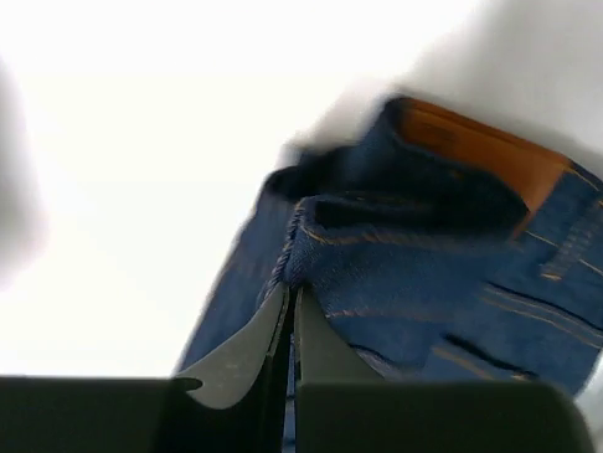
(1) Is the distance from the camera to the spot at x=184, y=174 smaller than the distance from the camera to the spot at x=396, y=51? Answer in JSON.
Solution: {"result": false}
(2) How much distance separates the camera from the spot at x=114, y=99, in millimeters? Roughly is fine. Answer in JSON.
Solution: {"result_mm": 241}
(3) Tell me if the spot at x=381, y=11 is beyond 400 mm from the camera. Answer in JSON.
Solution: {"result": false}
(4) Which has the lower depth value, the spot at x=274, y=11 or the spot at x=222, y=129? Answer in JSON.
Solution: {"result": "spot at x=274, y=11"}
